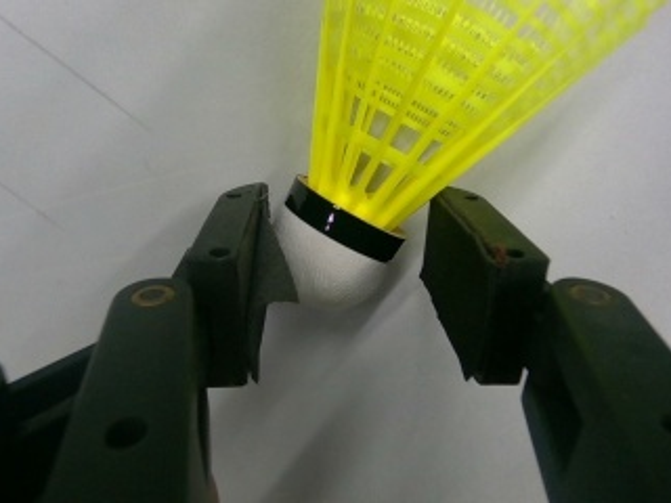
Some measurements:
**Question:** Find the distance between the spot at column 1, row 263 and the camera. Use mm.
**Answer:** about 103 millimeters

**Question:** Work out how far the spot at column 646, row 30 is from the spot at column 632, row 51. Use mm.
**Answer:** about 7 millimeters

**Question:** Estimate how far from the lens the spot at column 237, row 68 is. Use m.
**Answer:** about 0.109 meters

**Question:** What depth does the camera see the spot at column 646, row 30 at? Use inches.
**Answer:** about 4.8 inches

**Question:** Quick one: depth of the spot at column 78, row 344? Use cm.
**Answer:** about 10.5 centimeters

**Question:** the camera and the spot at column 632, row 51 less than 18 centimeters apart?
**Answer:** yes

